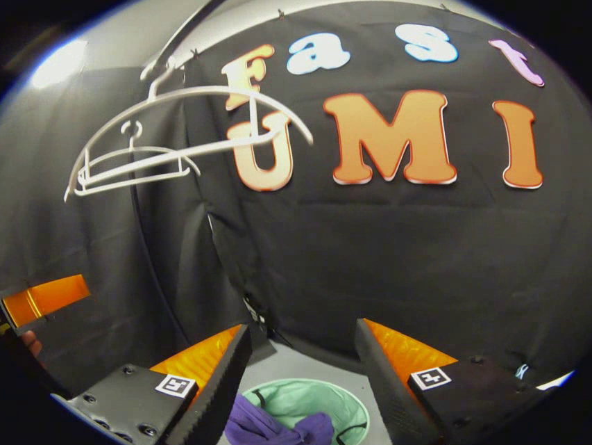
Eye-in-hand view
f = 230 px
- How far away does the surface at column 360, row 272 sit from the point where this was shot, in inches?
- Close to 28.2 inches.
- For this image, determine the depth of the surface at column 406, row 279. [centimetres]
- About 62.6 centimetres from the camera.
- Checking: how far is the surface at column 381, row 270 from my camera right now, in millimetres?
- It's roughly 671 millimetres from the lens.
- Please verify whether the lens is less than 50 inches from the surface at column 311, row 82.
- yep
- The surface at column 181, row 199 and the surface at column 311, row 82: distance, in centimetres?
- My estimate is 83.8 centimetres.
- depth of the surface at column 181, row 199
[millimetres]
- Maybe 1006 millimetres.
